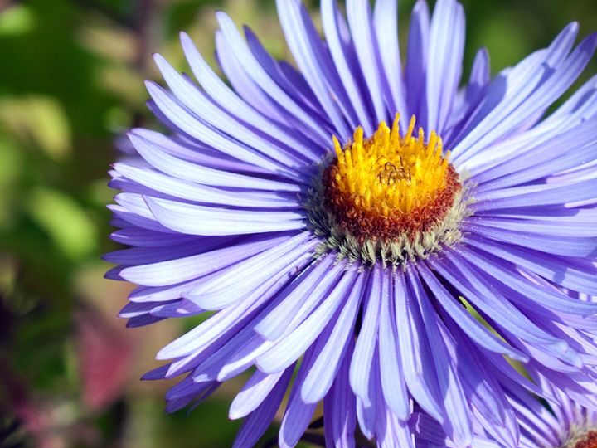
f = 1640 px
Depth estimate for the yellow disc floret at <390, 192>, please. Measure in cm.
12 centimetres, roughly.
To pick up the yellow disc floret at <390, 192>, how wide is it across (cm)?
I'd put it at 1 centimetre.
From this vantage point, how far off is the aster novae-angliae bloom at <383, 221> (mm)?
Close to 118 millimetres.
